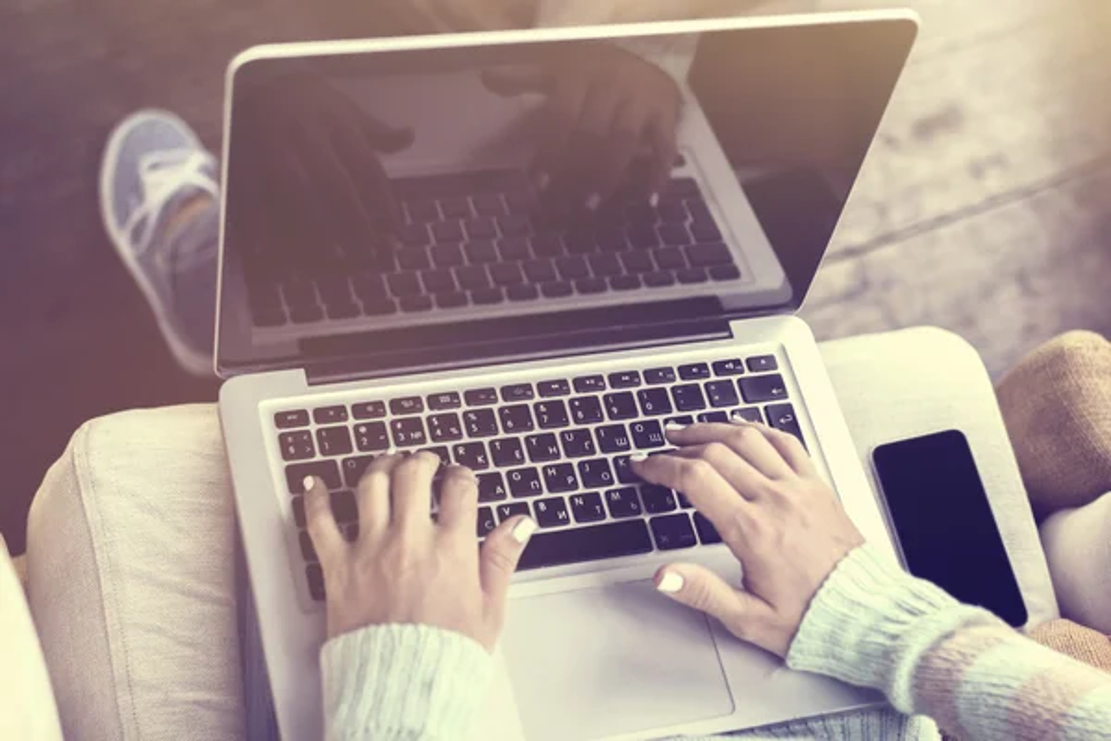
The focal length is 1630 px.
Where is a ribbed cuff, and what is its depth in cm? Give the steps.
Position in the image: (876, 625)
Edges: (791, 643), (993, 615)
Size in pixels = √((993 - 791)² + (643 - 615)²) = 204 px
Actual size ≈ 10.3 cm
Depth = focal length · actual size / size in pixels = 1630 · 10.3 / 204 = 82.3 cm
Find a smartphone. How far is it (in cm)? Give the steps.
Position in the image: (948, 521)
Edges: (902, 441), (1015, 627)
Size in pixels = √((1015 - 902)² + (627 - 441)²) = 218 px
Actual size ≈ 12.3 cm
Depth = focal length · actual size / size in pixels = 1630 · 12.3 / 218 = 92.0 cm
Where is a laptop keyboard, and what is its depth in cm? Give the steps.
Position in the image: (541, 451)
Edges: (286, 473), (800, 432)
Size in pixels = √((800 - 286)² + (473 - 432)²) = 516 px
Actual size ≈ 26.9 cm
Depth = focal length · actual size / size in pixels = 1630 · 26.9 / 516 = 85.0 cm
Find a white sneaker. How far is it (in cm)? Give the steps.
Position in the image: (143, 212)
Edges: (141, 112), (186, 369)
Size in pixels = √((186 - 141)² + (369 - 112)²) = 261 px
Actual size ≈ 18.2 cm
Depth = focal length · actual size / size in pixels = 1630 · 18.2 / 261 = 113.7 cm
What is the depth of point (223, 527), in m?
0.866
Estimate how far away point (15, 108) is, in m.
1.154
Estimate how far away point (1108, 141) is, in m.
1.378
